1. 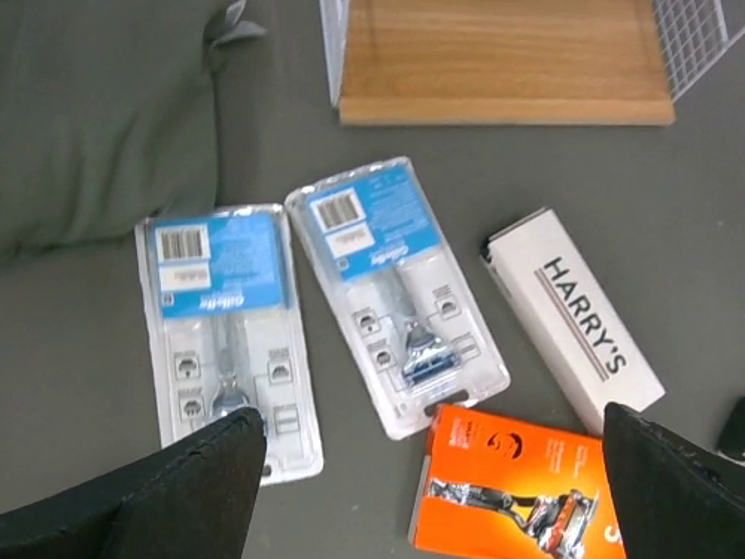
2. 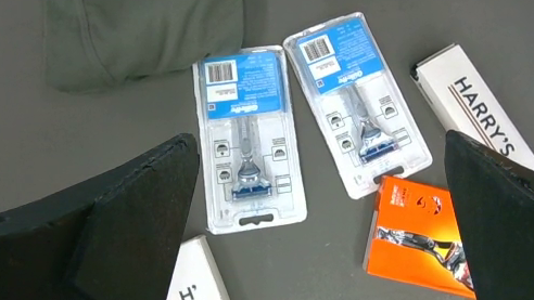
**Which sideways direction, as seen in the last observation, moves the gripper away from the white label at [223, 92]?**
right

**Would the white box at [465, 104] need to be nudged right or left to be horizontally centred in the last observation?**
left

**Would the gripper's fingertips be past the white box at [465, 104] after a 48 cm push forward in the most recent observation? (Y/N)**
Y

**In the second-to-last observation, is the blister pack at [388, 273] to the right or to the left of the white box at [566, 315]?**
left

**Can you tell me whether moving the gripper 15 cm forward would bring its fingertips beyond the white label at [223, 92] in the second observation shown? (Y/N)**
N

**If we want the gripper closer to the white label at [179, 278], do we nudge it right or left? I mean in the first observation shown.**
left

